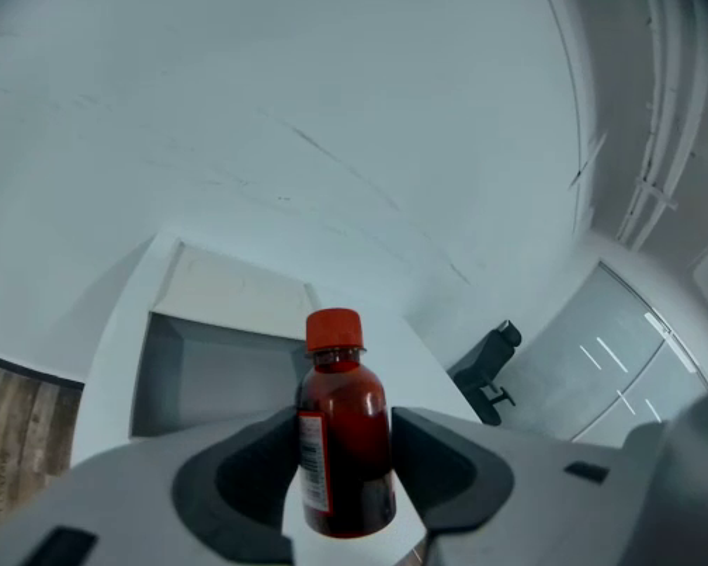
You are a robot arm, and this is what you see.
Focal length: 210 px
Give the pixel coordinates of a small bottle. x=344, y=420
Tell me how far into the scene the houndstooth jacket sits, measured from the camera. not in view
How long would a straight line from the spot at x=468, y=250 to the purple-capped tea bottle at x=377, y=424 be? not in view
